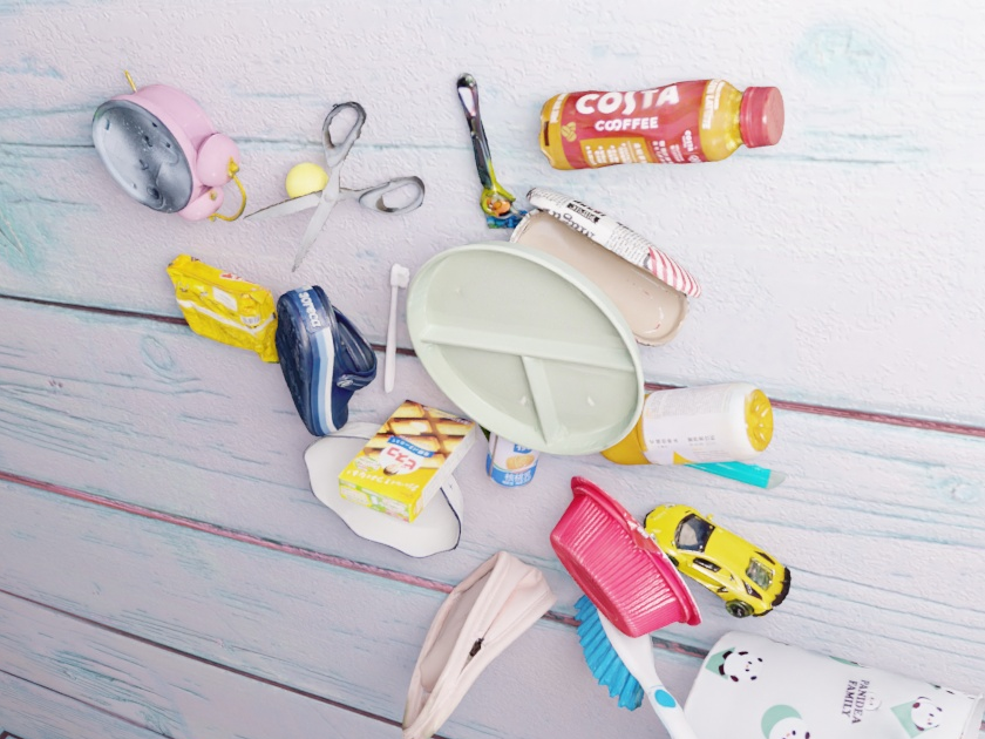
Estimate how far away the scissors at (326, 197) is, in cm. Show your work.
Edge pixels: (246, 218), (365, 121)
Real span parallel to the image plane ~ 13.8 cm
Span in pixels = sqrt((365 - 246)**2 + (218 - 121)**2) = 154 px
Focal length ~ 1080 px
Depth = focal length * real span / span in pixels = 1080 * 13.8 / 154 = 96.8 cm
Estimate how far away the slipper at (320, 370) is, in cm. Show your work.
Edge pixels: (288, 290), (341, 428)
Real span parallel to the image plane ~ 15.3 cm
Span in pixels = sqrt((341 - 288)**2 + (428 - 290)**2) = 148 px
Depth = focal length * real span / span in pixels = 1080 * 15.3 / 148 = 111.6 cm
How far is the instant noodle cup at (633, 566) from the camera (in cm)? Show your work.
Edge pixels: (572, 478), (696, 625)
Real span parallel to the image plane ~ 19.2 cm
Span in pixels = sqrt((696 - 572)**2 + (625 - 478)**2) = 192 px
Depth = focal length * real span / span in pixels = 1080 * 19.2 / 192 = 108.0 cm
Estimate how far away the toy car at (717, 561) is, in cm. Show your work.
Edge pixels: (656, 506), (778, 606)
Real span parallel to the image plane ~ 15.4 cm
Span in pixels = sqrt((778 - 656)**2 + (606 - 506)**2) = 158 px
Depth = focal length * real span / span in pixels = 1080 * 15.4 / 158 = 105.3 cm
